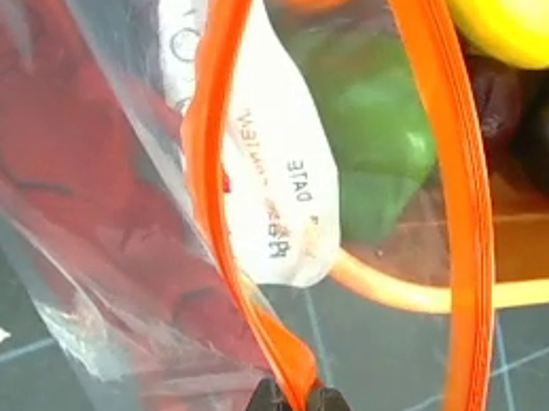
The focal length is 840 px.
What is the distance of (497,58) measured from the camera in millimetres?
382

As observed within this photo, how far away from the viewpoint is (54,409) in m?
0.394

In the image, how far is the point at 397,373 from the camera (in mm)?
453

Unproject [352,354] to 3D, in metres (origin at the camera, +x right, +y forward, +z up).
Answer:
(0.042, 0.441, -0.080)

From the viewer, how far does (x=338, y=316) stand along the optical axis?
0.435 metres

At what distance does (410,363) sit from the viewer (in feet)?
1.490

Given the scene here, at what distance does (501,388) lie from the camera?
0.483 m

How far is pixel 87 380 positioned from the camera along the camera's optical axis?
38.9 centimetres

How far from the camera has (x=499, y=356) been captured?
1.577 ft
